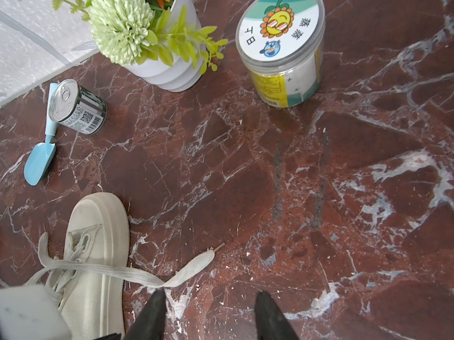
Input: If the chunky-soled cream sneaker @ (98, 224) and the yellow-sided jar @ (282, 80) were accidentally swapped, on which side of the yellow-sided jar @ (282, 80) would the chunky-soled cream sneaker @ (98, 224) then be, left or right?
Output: right
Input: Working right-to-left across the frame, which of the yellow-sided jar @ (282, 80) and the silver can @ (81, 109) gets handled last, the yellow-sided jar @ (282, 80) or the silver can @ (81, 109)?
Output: the silver can
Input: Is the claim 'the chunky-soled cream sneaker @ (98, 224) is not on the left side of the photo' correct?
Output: no
